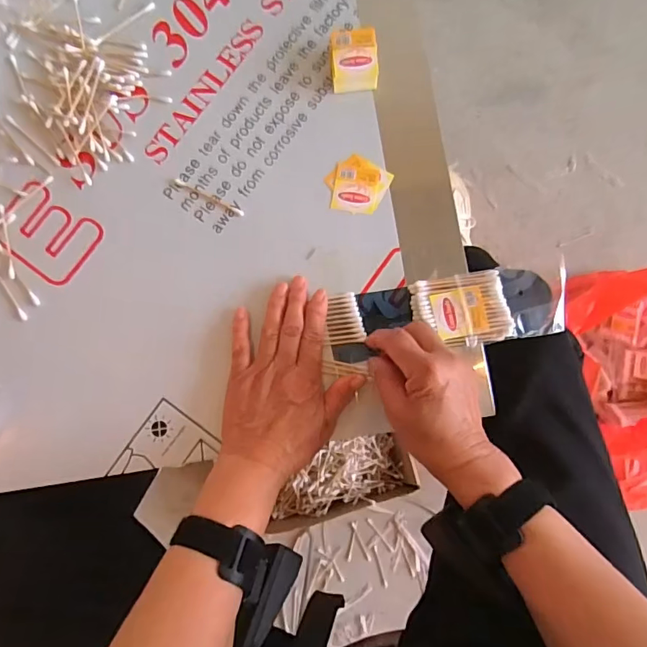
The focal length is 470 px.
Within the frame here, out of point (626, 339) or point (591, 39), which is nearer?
point (626, 339)

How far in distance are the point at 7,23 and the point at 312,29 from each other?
0.943ft

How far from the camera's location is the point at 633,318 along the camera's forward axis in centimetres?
72.0

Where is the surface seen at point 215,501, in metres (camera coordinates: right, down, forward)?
(-0.076, 0.125, 0.333)

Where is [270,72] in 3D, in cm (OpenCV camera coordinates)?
(-5.0, -23.9, 44.9)

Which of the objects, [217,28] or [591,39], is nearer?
[217,28]

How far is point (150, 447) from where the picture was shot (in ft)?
1.360

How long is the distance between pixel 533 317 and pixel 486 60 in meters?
0.730

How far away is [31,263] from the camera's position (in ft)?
1.423

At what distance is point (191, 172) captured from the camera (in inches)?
17.38

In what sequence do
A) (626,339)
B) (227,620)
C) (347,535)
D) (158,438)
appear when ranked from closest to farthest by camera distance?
1. (227,620)
2. (158,438)
3. (626,339)
4. (347,535)

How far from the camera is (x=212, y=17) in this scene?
18.03 inches

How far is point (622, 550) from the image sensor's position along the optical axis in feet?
1.217

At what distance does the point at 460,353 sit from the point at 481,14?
0.836 m

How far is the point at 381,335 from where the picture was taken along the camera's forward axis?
0.380 m

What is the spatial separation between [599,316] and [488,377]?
1.100ft

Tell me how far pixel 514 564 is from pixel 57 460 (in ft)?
1.248

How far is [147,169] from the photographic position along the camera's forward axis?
1.451ft

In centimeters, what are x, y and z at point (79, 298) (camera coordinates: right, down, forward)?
(-22.3, -2.3, 43.3)

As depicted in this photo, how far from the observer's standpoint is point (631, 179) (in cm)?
89.1

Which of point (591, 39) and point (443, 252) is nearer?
point (443, 252)

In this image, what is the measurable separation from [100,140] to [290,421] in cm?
31.3

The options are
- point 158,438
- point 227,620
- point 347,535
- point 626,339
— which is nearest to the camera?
point 227,620
